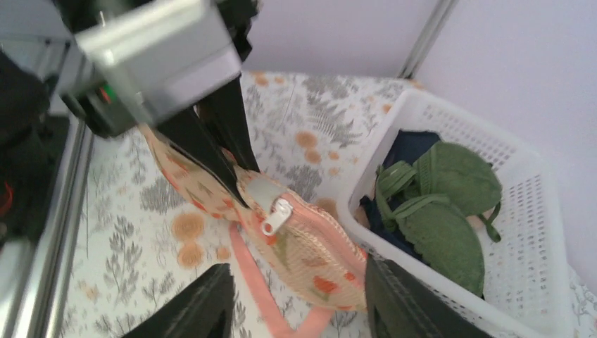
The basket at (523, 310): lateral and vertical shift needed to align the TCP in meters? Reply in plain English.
Adjust 0.246 metres right and 0.214 metres down.

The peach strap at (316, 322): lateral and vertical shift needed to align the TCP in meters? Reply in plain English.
Adjust 0.013 metres right and 0.232 metres down.

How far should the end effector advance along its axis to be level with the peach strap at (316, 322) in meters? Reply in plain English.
The peach strap at (316, 322) is 0.167 metres ahead.

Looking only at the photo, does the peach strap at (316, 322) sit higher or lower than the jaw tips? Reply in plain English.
In the photo, the peach strap at (316, 322) appears lower than the jaw tips.

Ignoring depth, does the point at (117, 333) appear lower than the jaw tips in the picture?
Yes.

